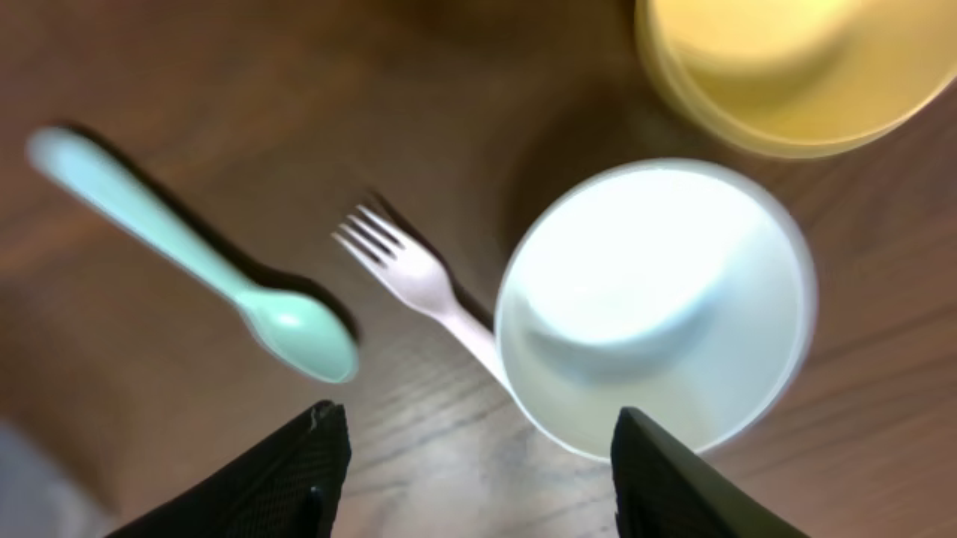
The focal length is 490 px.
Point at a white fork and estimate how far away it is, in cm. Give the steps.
Location: (397, 259)
Opposite edges: (419, 312), (447, 277)
Span in the image = sqrt((447 - 419)^2 + (312 - 277)^2) = 45 px
Physical span: about 2.1 cm
Distance = focal length * physical span / span in the image = 490 * 2.1 / 45 = 22.9 cm
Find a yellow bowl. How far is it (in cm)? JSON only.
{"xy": [799, 76], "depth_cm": 20.1}
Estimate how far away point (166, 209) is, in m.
0.206
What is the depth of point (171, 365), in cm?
22.8
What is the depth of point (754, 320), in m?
0.203
